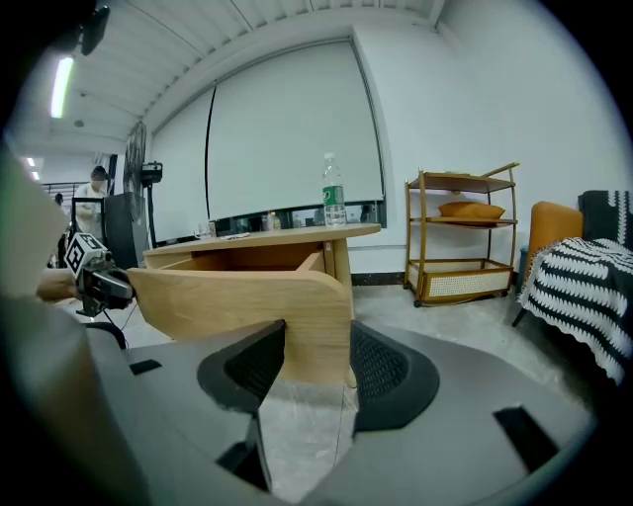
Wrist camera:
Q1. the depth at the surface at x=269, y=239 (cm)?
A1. Approx. 26.3 cm.

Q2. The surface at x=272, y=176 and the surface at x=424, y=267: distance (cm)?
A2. Approx. 136.4 cm.

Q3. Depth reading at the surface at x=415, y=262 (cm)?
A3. Approx. 89.1 cm.

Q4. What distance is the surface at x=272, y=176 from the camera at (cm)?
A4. Approx. 121.9 cm.

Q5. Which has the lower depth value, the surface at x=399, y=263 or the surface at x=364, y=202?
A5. The surface at x=399, y=263.

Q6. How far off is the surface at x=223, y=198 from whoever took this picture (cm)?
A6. Approx. 135.4 cm.

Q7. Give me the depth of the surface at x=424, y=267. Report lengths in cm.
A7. Approx. 79.2 cm.

